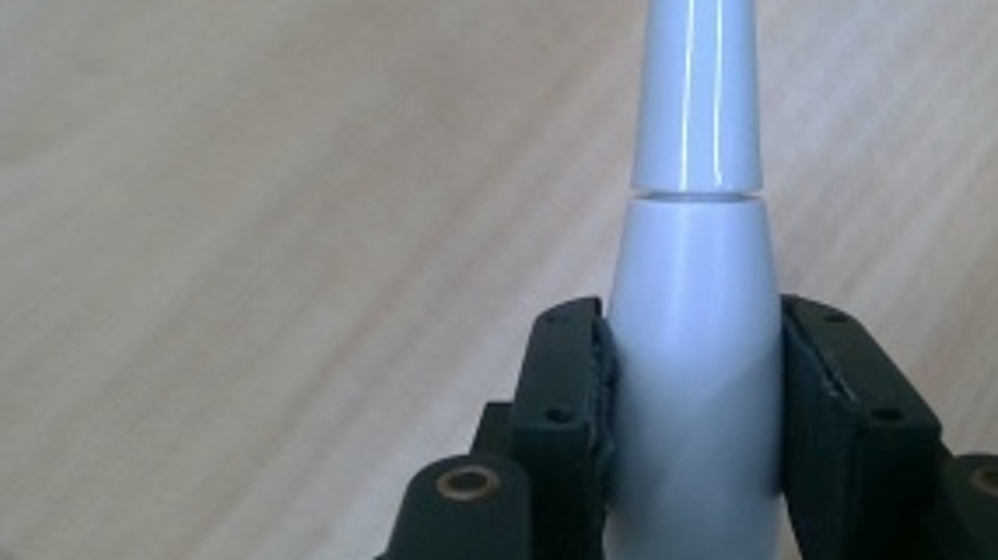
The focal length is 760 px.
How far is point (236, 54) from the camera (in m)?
0.181
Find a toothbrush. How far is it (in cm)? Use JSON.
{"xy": [695, 299], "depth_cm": 8.8}
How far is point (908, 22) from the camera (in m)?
0.162
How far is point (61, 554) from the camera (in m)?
0.168
